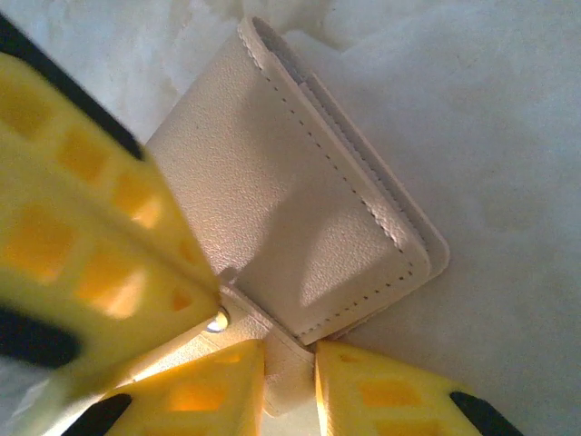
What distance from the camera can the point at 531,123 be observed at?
69 millimetres

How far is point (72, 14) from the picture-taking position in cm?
16.4

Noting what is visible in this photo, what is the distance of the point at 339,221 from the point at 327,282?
0.014 meters

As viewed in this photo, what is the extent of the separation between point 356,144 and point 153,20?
100 mm

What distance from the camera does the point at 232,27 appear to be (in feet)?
0.362

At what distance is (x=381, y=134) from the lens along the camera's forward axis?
0.281 feet

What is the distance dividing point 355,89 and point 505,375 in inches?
2.85

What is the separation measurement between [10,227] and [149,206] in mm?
28

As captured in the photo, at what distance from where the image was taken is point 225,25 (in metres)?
0.112

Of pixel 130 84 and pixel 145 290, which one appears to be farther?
pixel 130 84

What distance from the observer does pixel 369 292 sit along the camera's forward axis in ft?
0.252

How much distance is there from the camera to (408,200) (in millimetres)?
77

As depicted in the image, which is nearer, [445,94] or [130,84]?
[445,94]

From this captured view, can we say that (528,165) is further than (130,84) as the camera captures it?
No

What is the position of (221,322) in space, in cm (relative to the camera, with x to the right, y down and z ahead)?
(-1.8, 2.6, 9.1)

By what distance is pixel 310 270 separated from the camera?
0.267 feet

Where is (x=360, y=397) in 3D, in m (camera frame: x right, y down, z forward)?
(0.013, 0.032, 0.064)

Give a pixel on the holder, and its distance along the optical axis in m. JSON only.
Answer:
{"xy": [300, 209], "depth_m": 0.080}
